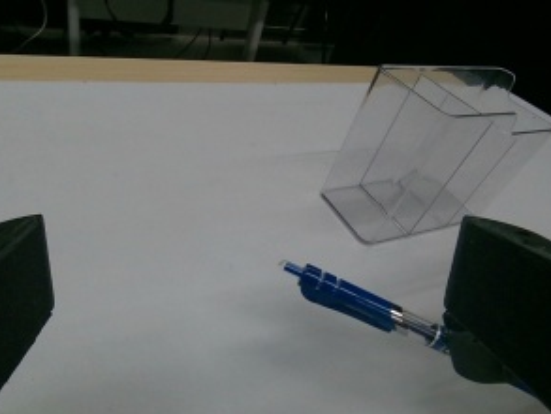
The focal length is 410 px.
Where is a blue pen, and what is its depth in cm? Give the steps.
Location: (328, 290)
Endpoints: (297, 277), (447, 343)
Size in the image = √((447 − 297)² + (343 − 277)²) = 164 px
Real size ≈ 7.4 cm
Distance from the camera = focal length × real size ÷ size in the image = 410 × 7.4 ÷ 164 = 18.5 cm
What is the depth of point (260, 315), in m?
0.225
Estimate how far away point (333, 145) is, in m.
0.376
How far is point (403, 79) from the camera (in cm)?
26.1
